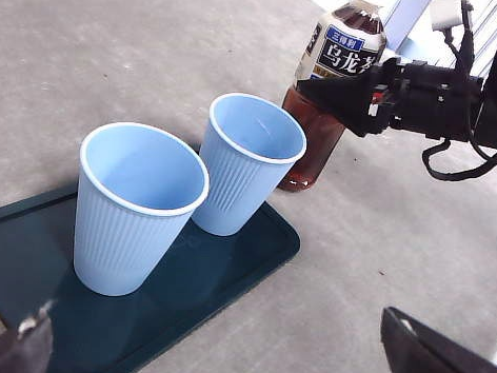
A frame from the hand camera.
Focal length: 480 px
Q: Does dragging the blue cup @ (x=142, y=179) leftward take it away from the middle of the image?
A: yes
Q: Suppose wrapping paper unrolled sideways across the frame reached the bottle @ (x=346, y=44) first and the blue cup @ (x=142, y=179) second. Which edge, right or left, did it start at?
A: right
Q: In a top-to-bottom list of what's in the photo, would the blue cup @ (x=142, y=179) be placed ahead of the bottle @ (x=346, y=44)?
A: no
